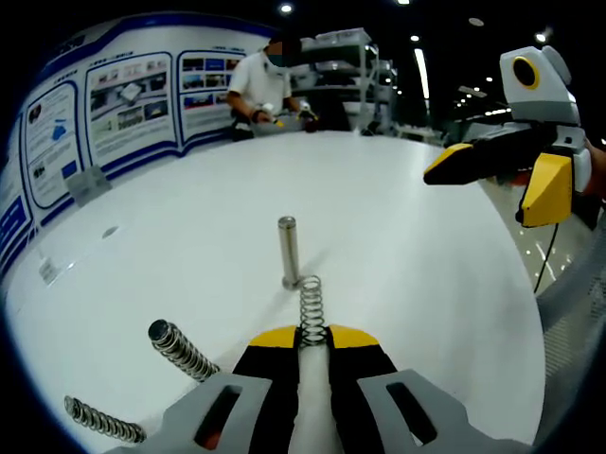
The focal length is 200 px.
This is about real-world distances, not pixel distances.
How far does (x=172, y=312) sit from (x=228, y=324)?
0.05 metres

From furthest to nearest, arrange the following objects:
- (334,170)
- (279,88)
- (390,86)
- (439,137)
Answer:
(439,137)
(390,86)
(279,88)
(334,170)

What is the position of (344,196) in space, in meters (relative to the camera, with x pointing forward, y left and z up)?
(0.306, -0.057, 0.056)

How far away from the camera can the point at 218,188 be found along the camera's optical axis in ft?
1.18

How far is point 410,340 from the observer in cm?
10.8

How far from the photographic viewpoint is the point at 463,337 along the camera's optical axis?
0.325ft

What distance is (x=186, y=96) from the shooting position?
1.45 metres

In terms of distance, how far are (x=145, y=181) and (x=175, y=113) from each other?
161.0 centimetres

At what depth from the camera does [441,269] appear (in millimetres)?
162

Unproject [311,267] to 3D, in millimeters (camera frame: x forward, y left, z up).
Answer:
(175, -3, -31)

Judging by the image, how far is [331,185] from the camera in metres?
0.35

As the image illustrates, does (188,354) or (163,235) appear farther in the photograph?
(163,235)

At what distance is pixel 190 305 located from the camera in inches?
5.30

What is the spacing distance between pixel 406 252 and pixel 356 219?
0.256ft

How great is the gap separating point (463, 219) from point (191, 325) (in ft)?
1.18

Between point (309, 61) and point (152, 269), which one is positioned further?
point (309, 61)

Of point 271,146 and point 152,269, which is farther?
point 271,146

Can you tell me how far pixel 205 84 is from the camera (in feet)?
5.14

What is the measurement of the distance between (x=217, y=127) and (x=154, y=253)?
2.35 meters

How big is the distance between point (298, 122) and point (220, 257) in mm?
1508

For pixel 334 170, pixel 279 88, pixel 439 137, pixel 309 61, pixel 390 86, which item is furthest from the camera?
pixel 439 137

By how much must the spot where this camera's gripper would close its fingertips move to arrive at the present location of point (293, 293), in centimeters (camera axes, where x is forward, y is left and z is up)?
(3.5, 1.5, 1.1)

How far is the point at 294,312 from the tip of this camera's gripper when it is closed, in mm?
23

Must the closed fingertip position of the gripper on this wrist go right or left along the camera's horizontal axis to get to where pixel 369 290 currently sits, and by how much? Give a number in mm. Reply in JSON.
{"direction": "right", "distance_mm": 46}

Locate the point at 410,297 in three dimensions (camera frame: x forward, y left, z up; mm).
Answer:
(139, -82, -52)

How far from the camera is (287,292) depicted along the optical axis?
15.1 cm

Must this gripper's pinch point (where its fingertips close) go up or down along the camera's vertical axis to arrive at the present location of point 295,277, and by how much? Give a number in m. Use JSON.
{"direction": "up", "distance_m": 0.024}
